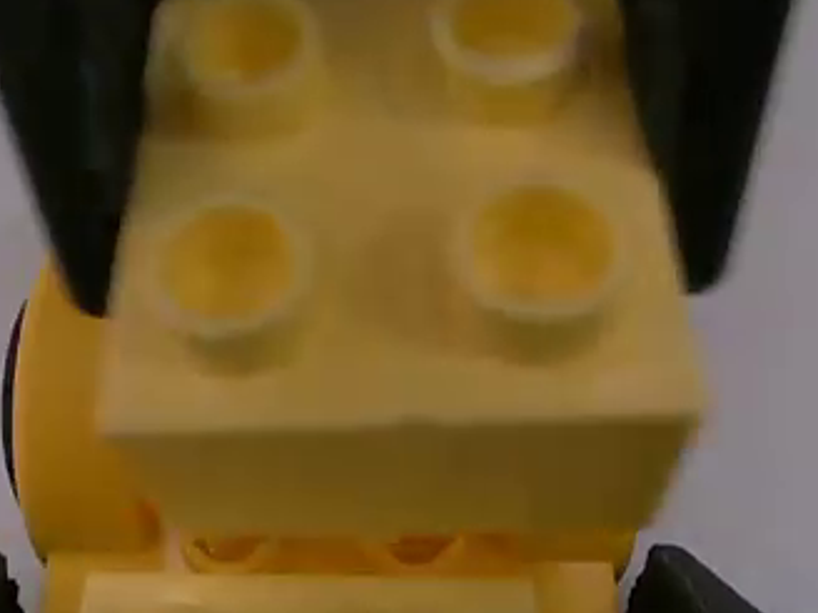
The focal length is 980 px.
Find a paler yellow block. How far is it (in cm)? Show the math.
Pixel: (397, 312)
Endpoints: (112, 285), (668, 231)
Apparent span = √((668 - 112)² + (285 - 231)²) = 559 px
Actual span ≈ 3.4 cm
Depth = focal length × actual span / apparent span = 980 × 3.4 / 559 = 6.0 cm
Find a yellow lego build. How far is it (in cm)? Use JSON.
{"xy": [342, 474], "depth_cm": 5.9}
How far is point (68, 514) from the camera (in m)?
0.082
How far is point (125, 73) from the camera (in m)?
0.060
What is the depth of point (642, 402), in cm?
5.3
